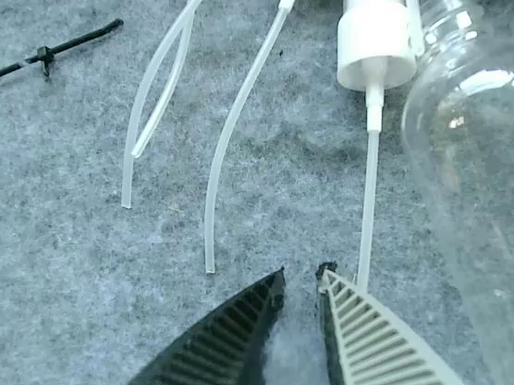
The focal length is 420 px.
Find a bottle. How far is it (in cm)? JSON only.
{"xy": [497, 122], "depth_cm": 11.4}
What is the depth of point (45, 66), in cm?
16.2
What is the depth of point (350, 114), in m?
0.135
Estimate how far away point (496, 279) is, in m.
0.124
